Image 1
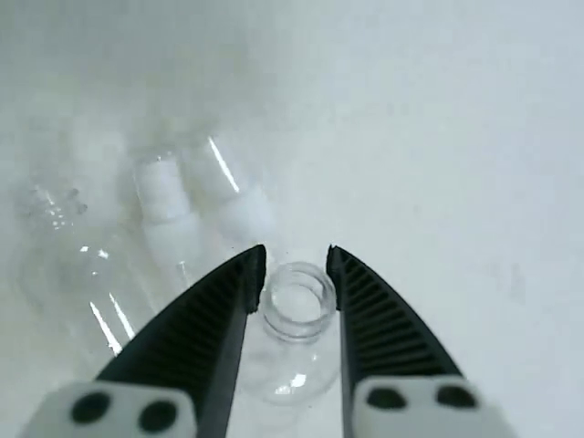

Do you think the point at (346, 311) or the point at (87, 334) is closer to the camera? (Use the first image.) the point at (346, 311)
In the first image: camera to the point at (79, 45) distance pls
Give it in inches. 5.8 inches
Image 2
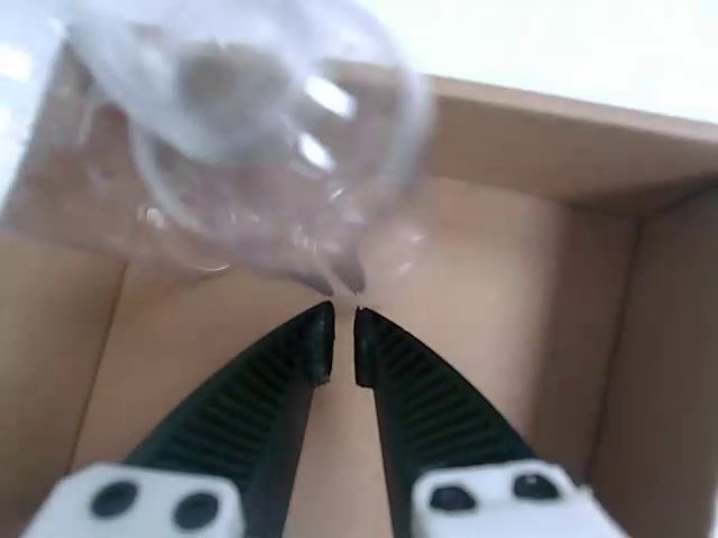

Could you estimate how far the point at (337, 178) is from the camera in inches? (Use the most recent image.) 7.2 inches
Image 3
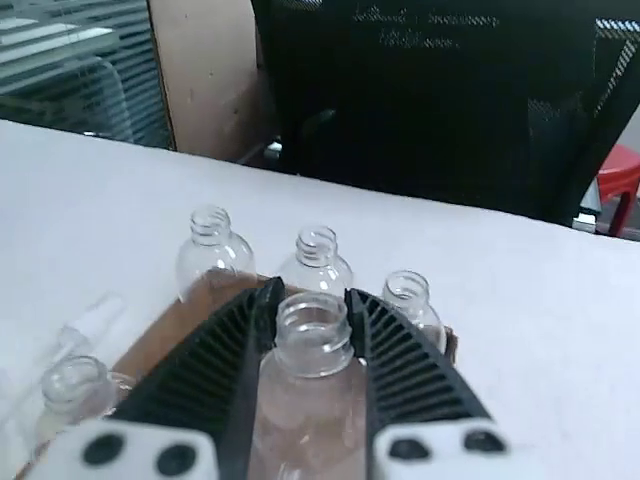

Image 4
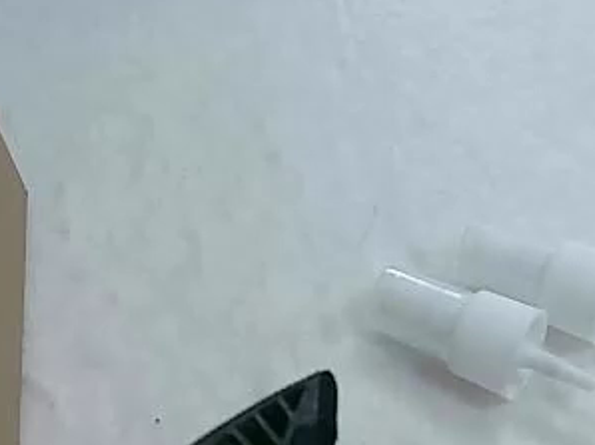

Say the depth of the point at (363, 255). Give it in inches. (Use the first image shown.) 7.6 inches
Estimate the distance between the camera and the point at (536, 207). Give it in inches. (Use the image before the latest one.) 21.9 inches
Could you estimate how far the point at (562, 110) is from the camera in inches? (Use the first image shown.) 7.6 inches
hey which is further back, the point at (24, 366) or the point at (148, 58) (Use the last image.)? the point at (148, 58)
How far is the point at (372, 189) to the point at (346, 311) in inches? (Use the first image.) 3.5 inches
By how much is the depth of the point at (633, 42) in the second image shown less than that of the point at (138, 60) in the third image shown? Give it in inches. 33.4 inches
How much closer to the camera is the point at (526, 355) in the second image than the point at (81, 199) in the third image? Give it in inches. 14.0 inches
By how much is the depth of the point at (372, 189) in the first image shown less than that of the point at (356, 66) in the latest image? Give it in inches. 4.5 inches
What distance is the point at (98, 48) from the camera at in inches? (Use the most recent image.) 12.6 inches
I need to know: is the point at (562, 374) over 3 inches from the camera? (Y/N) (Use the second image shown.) Y
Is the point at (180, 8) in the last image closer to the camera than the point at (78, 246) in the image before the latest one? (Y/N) Y
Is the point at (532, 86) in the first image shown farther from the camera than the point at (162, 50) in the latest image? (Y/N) N
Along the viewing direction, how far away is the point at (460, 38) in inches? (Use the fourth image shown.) 11.9 inches
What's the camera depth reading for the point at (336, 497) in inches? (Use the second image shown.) 6.5 inches
